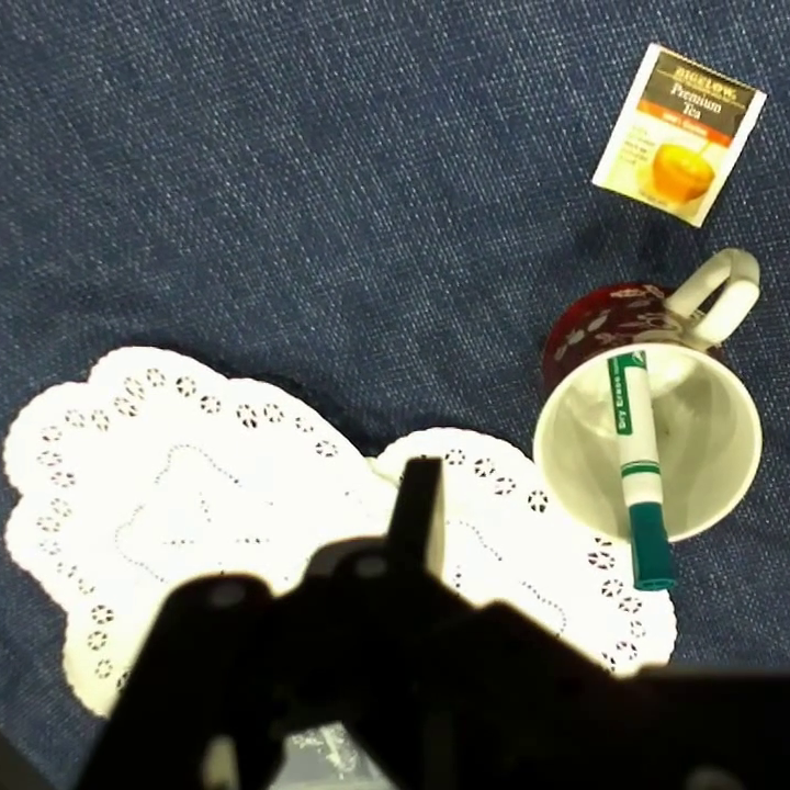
[request] Estimate the tea bag packet near (x=681, y=137)'s real width, not how big it looks in the image. Use cm.
[reply] Roughly 5.7 centimeters
[request] camera to the tea bag packet near (x=681, y=137) distance pls
Use cm.
[reply] Roughly 36.4 centimeters
[request] How distant is the tea bag packet near (x=681, y=137) from the marker near (x=639, y=455)? Use cm.
[reply] Roughly 14.5 centimeters
